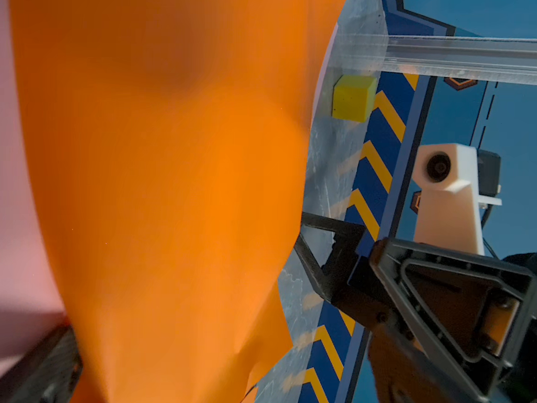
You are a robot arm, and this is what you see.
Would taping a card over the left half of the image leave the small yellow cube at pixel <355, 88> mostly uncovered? Yes.
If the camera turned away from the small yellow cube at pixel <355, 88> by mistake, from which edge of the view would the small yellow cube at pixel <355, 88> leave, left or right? Right.
